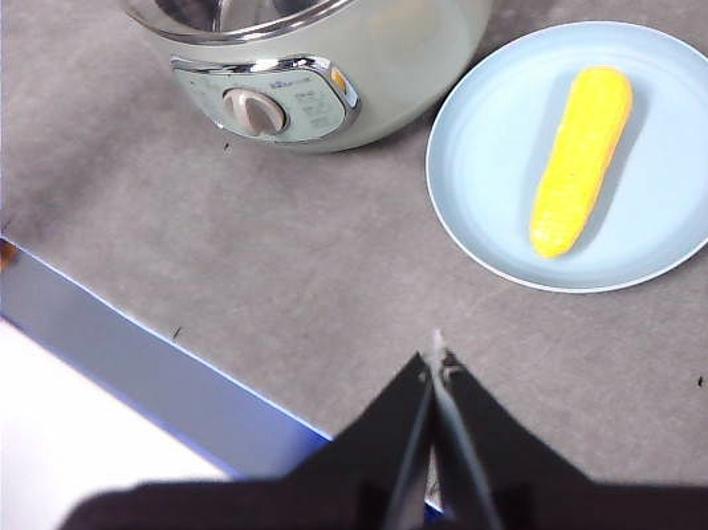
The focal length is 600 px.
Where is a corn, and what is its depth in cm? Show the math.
Location: (581, 160)
Edges: (546, 257), (612, 68)
Apparent span = sqrt((612 - 546)^2 + (257 - 68)^2) = 200 px
Real span ≈ 12.9 cm
Depth = focal length * real span / apparent span = 600 * 12.9 / 200 = 38.7 cm
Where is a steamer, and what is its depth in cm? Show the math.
Location: (398, 53)
Edges: (154, 43), (477, 43)
Apparent span = 477 - 154 = 323 px
Real span ≈ 21.3 cm
Depth = focal length * real span / apparent span = 600 * 21.3 / 323 = 39.6 cm
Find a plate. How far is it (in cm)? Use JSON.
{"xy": [688, 93], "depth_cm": 39.6}
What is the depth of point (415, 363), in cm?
12.0
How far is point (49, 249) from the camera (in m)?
0.49
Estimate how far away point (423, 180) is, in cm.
43.2
